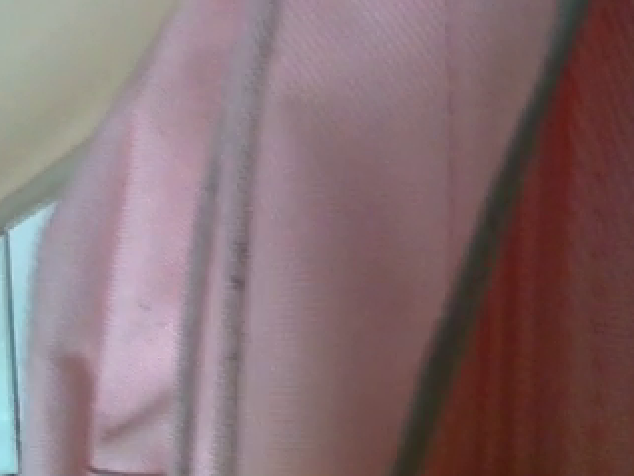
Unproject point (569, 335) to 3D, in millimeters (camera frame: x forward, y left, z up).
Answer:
(71, -23, -9)

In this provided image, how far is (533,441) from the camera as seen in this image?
7.4 cm

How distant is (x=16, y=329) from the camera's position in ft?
1.04

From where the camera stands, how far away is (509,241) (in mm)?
74

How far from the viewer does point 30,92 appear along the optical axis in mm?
276

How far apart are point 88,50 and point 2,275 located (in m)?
0.12

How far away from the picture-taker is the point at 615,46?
6.9cm

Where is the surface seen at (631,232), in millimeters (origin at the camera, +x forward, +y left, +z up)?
(67, -28, 1)

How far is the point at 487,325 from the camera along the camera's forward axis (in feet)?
0.24

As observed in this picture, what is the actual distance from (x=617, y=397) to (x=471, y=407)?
0.046 ft

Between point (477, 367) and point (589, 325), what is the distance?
0.038 feet

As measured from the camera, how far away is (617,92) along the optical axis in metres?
0.07

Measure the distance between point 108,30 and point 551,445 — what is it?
0.693 ft

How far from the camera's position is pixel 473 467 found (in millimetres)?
77

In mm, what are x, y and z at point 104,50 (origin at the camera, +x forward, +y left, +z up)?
(255, 67, 60)

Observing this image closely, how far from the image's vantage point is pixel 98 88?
0.902 feet
